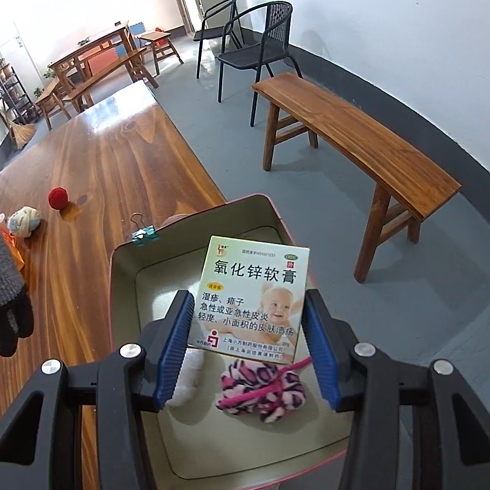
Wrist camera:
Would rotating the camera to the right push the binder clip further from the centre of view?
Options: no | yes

yes

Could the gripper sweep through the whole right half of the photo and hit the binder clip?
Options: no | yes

no

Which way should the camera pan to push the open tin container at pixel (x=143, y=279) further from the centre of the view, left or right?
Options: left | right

right

